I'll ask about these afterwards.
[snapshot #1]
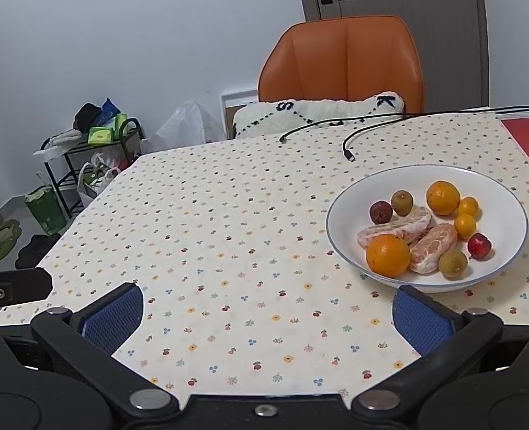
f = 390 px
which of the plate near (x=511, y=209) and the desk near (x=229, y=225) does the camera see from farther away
The desk.
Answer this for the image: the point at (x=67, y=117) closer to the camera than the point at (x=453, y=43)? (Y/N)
N.
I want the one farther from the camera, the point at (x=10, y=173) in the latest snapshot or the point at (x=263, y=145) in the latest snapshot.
The point at (x=10, y=173) in the latest snapshot.
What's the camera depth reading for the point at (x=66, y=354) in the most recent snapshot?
0.068 meters.
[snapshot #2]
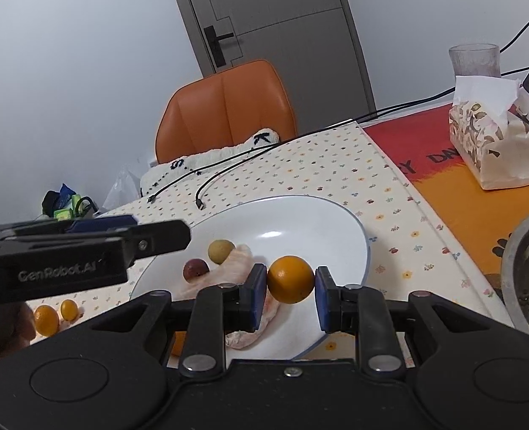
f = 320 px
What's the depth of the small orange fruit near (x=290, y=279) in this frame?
0.131 meters.
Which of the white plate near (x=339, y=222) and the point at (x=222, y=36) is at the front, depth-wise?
The white plate near (x=339, y=222).
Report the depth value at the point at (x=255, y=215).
0.322 meters.
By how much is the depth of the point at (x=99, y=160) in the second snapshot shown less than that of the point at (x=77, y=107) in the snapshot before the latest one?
0.319 meters.
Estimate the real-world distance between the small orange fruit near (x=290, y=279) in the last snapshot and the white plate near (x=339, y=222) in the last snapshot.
0.138 meters.
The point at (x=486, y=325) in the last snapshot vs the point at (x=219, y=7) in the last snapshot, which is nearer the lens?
The point at (x=486, y=325) in the last snapshot.
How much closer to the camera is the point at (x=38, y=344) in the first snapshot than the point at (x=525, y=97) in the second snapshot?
0.252 meters.
